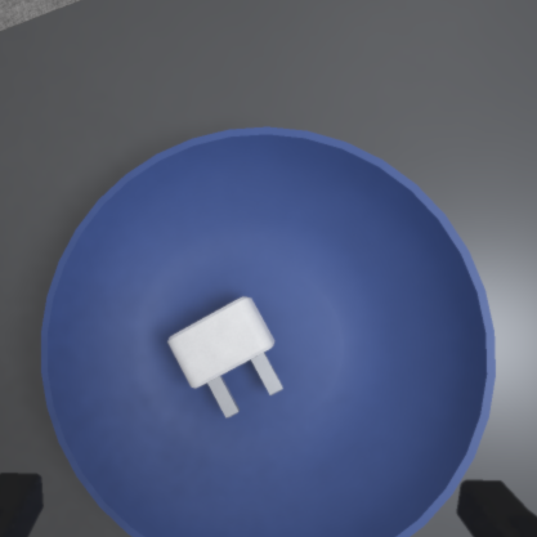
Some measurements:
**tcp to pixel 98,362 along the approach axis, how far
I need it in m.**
0.120 metres

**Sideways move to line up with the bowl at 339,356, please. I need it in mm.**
right by 48 millimetres

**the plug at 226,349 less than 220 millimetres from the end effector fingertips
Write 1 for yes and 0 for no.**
1

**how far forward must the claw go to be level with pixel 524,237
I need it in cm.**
11.9 centimetres

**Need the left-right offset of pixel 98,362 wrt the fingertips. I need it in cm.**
left by 6.1 centimetres

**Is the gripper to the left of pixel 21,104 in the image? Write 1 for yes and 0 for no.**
0

